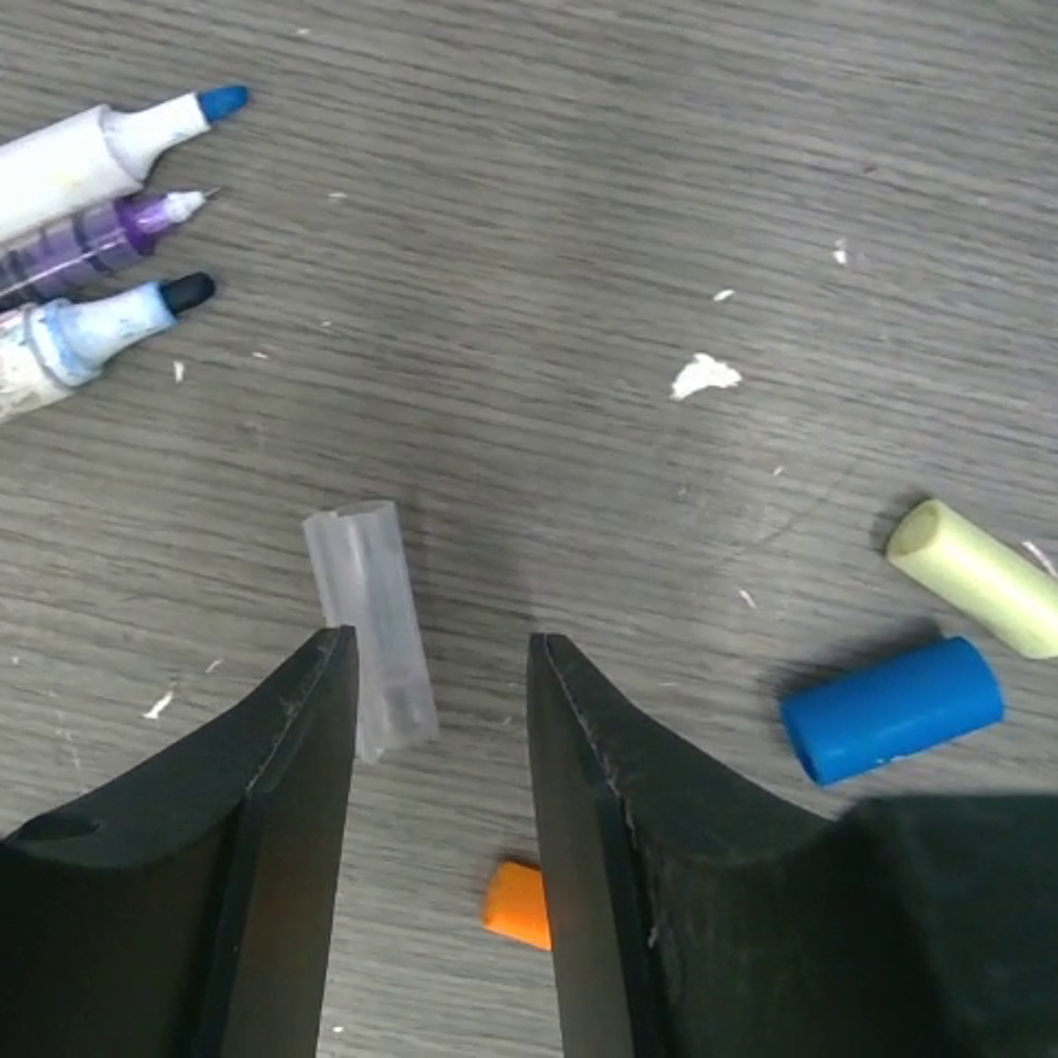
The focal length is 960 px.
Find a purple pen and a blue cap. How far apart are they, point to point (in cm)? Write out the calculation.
Purple pen: at (100, 241), depth ≈ 13.9 cm
Blue cap: at (911, 704), depth ≈ 14.8 cm
Offset in the image plane ≈ 14.1 cm
Depth offset = 14.8 − 13.9 = 0.9 cm
Straight-line distance = √(offset in the image plane² + depth offset²) = √(14.1² + 0.9²) = 14.1 cm
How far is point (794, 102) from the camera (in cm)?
14.0
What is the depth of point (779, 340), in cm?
14.8
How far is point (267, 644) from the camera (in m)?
0.161
